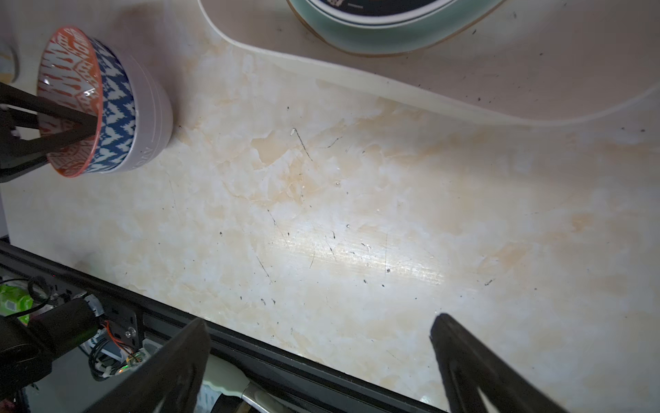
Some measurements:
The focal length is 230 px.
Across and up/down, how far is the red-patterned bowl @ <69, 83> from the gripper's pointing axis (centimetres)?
Move the gripper 25.6 cm to the left and 7.8 cm up.

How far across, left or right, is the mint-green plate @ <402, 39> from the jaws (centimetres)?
Approximately 5.8 cm to the right.

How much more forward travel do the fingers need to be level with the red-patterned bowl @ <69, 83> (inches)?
Close to 7.9 in.

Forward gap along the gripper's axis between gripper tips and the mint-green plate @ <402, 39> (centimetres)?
I'd say 12.5 cm.

